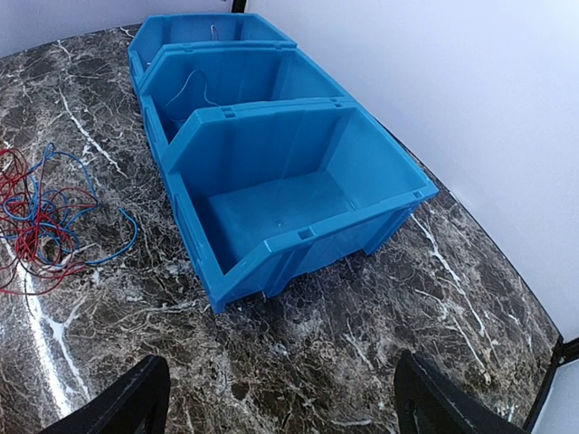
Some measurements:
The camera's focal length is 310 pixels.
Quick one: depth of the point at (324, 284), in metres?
0.327
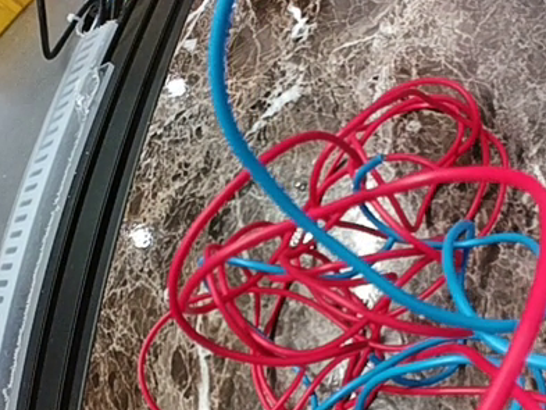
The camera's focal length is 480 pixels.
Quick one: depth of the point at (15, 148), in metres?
0.337
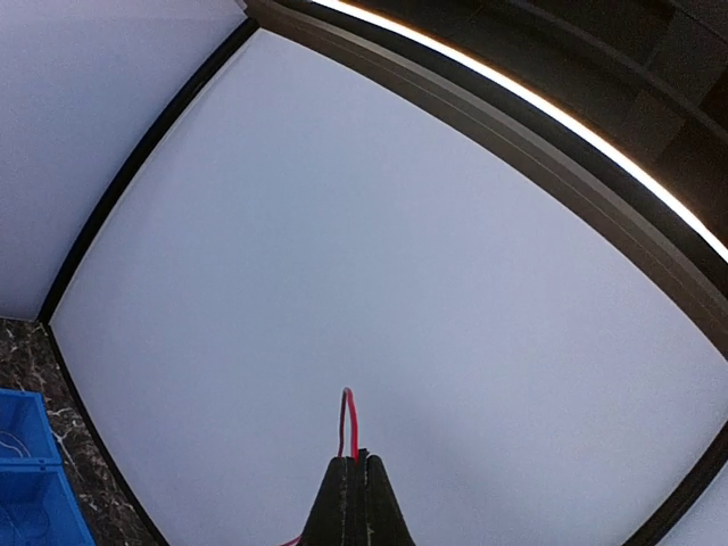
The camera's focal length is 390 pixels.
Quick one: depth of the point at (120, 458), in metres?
0.683
